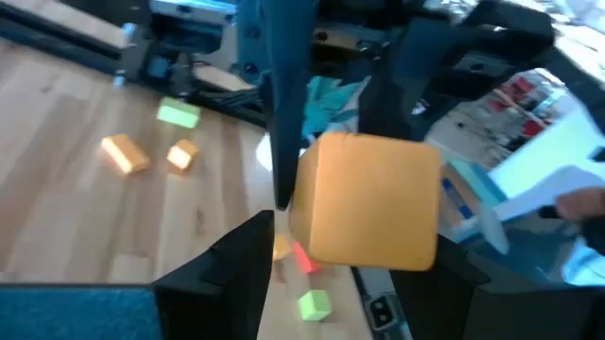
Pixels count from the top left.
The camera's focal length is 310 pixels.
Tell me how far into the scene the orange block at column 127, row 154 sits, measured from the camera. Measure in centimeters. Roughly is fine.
43 centimeters.

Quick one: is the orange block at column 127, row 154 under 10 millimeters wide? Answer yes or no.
No.

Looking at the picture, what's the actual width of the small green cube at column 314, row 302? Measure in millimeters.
45 millimeters.

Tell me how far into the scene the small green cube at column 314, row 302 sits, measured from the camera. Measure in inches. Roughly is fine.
16 inches.

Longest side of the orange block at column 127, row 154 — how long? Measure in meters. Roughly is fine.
0.06 meters.

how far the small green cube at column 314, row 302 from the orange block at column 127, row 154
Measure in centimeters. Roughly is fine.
34 centimeters.

